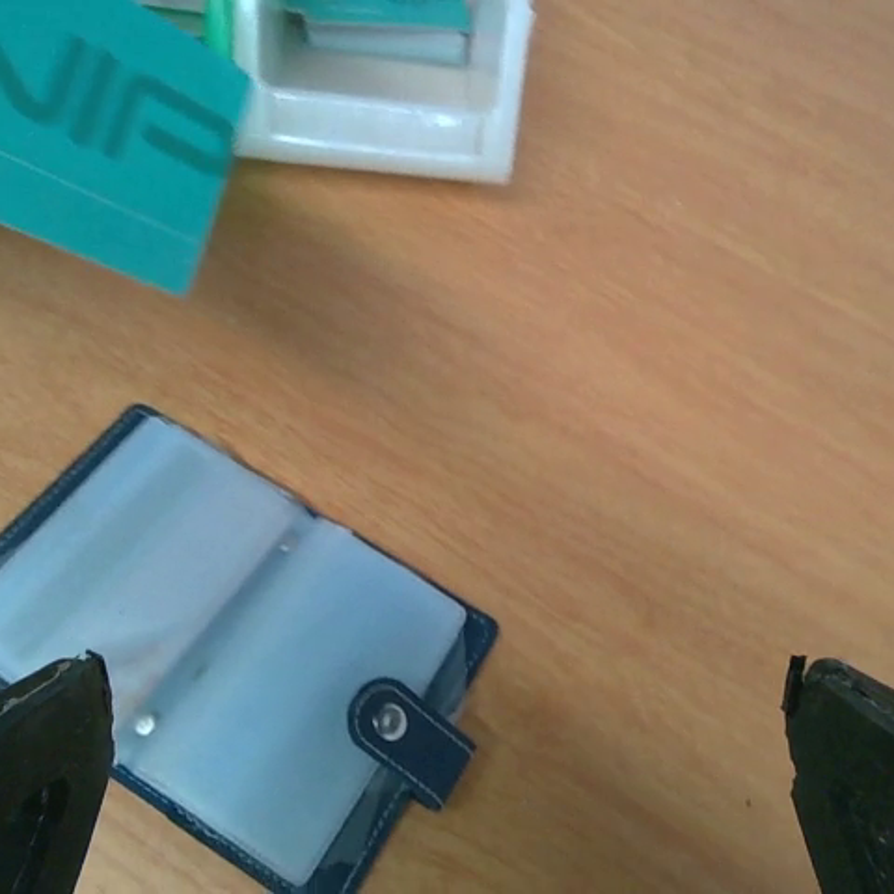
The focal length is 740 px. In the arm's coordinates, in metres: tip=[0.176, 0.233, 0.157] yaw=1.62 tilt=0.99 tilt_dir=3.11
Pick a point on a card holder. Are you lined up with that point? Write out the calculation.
Card holder: pixel (291, 671)
Where the gripper would land if lowered vertically: (392, 795)
Gap right in the image ≈ -0.032 m
Gap up in the image ≈ 0.035 m
Image right, in the arm's axes = (cos(yaw), sin(yaw)) = (cos(1.62), sin(1.62)) = (-0.049, 0.999)
Image up, in the arm's axes = (-sin(yaw), cos(yaw)) = (-0.999, -0.049)
Move = gap right * image right + gap up * image up = -0.032 * (-0.049, 0.999) + 0.035 * (-0.999, -0.049) = (-0.033, -0.034) m
Target = tip + move = (0.176, 0.233) + (-0.033, -0.034) = (0.143, 0.199) m
Length of the move = sqrt((-0.033)^2 + (-0.034)^2) = 0.047 m
Lined up (within 0.02 m)? 0.047 >= 0.02, so no
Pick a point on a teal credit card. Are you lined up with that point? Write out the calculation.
Teal credit card: pixel (77, 121)
Where the gripper would land if lowered vertically: (392, 795)
Gap right in the image ≈ -0.072 m
Gap up in the image ≈ 0.106 m
Image right, in the arm's axes = (cos(yaw), sin(yaw)) = (cos(1.62), sin(1.62)) = (-0.049, 0.999)
Image up, in the arm's axes = (-sin(yaw), cos(yaw)) = (-0.999, -0.049)
Move = gap right * image right + gap up * image up = -0.072 * (-0.049, 0.999) + 0.106 * (-0.999, -0.049) = (-0.102, -0.077) m
Target = tip + move = (0.176, 0.233) + (-0.102, -0.077) = (0.074, 0.156) m
Length of the move = sqrt((-0.102)^2 + (-0.077)^2) = 0.128 m
Lined up (within 0.02 m)? 0.128 >= 0.02, so no
